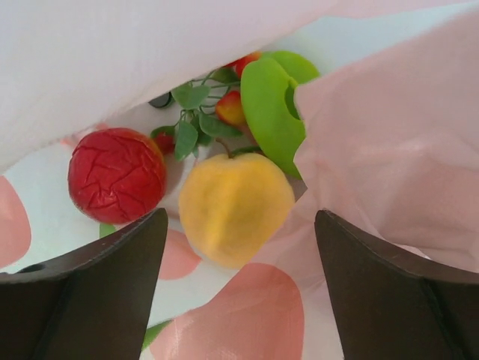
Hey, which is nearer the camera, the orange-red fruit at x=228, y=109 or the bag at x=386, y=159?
The bag.
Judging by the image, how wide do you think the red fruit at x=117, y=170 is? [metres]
0.062 m.
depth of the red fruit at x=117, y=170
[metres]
0.188 m.
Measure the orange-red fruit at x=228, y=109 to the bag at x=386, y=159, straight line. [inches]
4.6 in.
